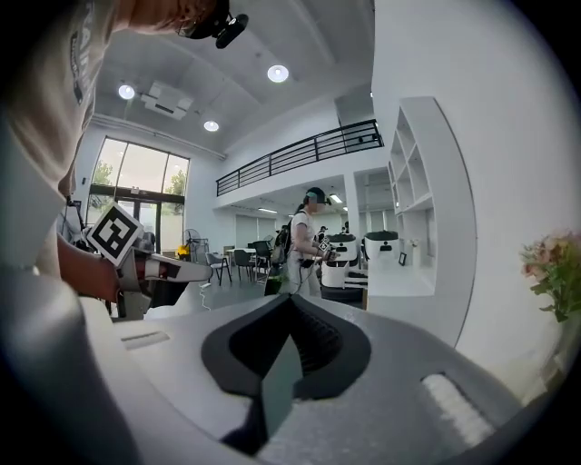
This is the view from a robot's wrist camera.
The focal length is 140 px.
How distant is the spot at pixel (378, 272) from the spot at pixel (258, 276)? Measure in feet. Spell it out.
Ten feet.
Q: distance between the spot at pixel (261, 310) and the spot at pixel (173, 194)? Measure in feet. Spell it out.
Nineteen feet.
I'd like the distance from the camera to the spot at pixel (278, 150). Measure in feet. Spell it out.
Twelve feet.
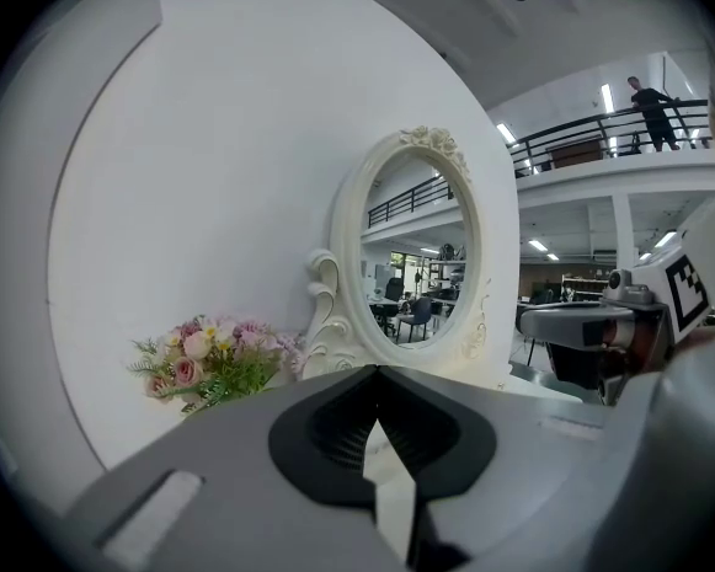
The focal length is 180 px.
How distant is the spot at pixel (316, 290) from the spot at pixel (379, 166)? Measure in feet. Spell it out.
One foot.
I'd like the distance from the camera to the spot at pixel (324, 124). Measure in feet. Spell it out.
One foot.
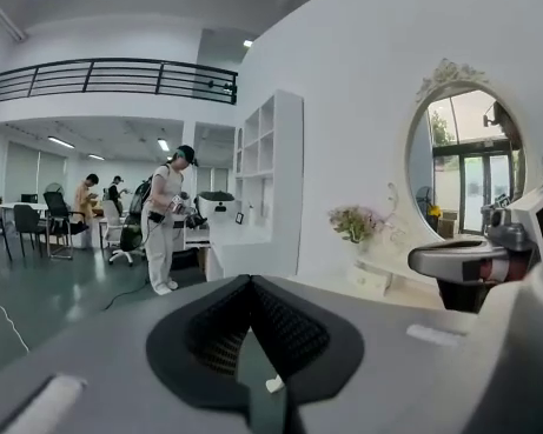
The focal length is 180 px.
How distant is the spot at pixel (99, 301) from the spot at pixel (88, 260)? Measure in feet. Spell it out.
Four feet.
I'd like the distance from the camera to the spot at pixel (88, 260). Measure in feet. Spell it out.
Six feet.
